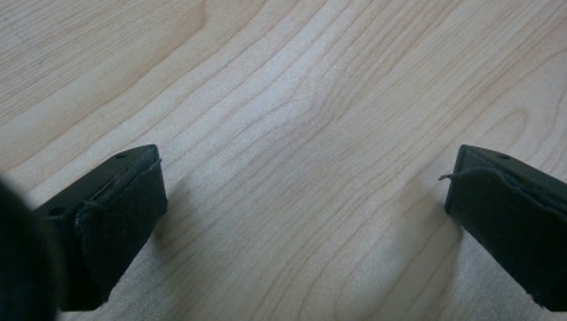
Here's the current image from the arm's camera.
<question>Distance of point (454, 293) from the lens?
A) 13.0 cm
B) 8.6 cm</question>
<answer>B</answer>
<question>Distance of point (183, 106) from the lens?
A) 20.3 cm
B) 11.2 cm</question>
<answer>B</answer>
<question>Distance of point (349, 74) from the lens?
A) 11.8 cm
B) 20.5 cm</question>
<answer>A</answer>
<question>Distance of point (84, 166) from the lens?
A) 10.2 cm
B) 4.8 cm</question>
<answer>A</answer>
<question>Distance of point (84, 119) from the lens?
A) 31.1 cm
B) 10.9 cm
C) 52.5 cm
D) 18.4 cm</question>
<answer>B</answer>
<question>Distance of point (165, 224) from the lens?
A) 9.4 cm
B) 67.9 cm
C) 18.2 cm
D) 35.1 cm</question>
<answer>A</answer>
